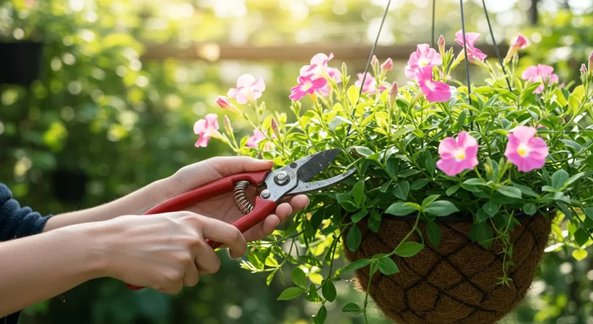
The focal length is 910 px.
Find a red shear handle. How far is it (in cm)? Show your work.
Pixel: (214, 192)
Edge pixels: (144, 214), (265, 178)
Apparent span = sqrt((265 - 144)^2 + (214 - 178)^2) = 126 px
Actual span: about 11.6 cm
Depth = focal length * actual span / apparent span = 910 * 11.6 / 126 = 83.8 cm
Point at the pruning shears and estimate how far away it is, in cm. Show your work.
Pixel: (266, 198)
Edge pixels: (145, 214), (355, 170)
Apparent span = sqrt((355 - 145)^2 + (214 - 170)^2) = 215 px
Actual span: about 19.4 cm
Depth = focal length * actual span / apparent span = 910 * 19.4 / 215 = 82.1 cm
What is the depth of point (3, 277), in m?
0.712
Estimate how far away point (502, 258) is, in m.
0.775
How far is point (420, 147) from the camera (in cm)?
79.0
